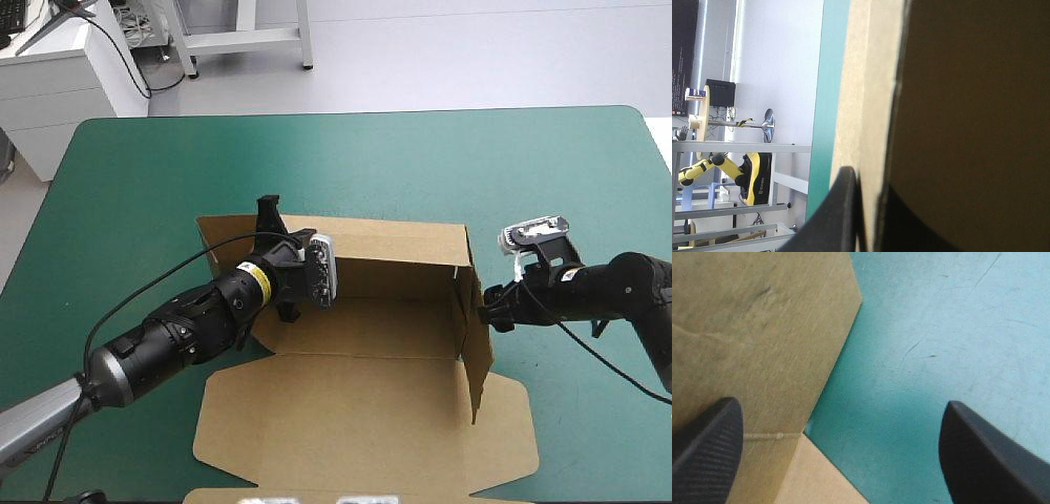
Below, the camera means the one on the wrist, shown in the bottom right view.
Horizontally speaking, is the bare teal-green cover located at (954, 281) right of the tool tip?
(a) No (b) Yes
b
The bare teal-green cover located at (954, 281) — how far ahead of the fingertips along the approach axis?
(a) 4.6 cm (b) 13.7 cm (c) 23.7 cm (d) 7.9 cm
b
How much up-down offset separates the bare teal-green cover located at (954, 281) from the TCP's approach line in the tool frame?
1.7 cm up
